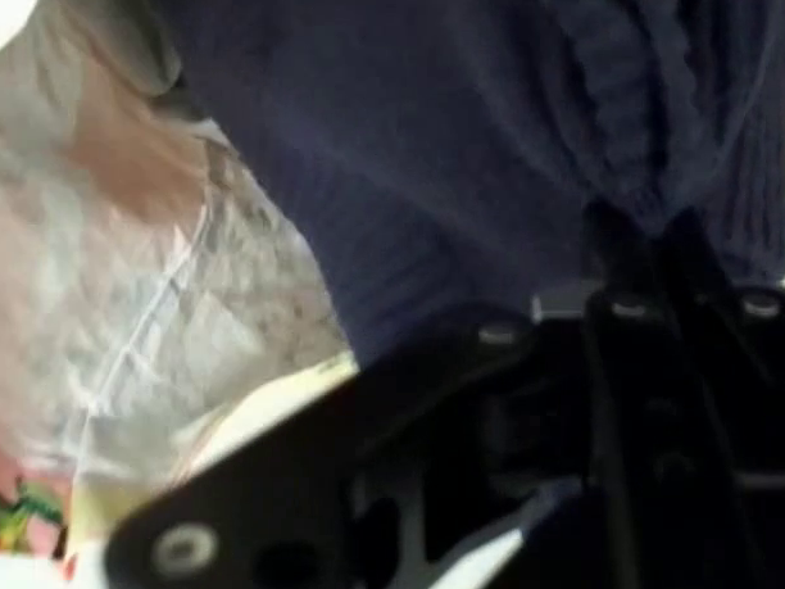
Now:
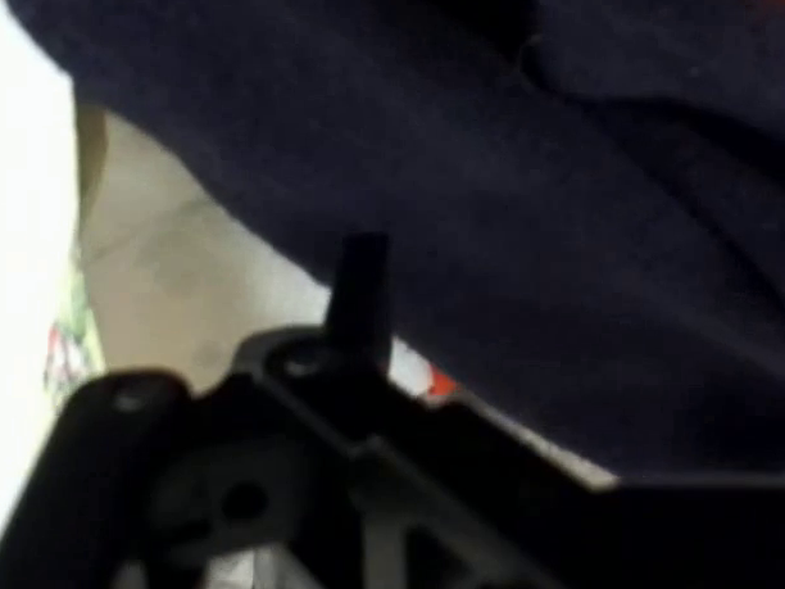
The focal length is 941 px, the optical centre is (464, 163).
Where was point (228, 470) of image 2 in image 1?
on the gripper
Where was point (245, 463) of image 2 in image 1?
on the gripper
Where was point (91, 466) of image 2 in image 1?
on the gripper
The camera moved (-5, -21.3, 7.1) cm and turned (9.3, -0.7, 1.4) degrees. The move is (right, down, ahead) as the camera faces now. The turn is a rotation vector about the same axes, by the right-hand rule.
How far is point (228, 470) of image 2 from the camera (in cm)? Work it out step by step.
Match in image 1: it moves with the camera, so can't triangulate
Depth by eye: about 11.1 cm
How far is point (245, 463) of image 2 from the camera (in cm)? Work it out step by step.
Match in image 1: it moves with the camera, so can't triangulate
Depth by eye: about 11.2 cm
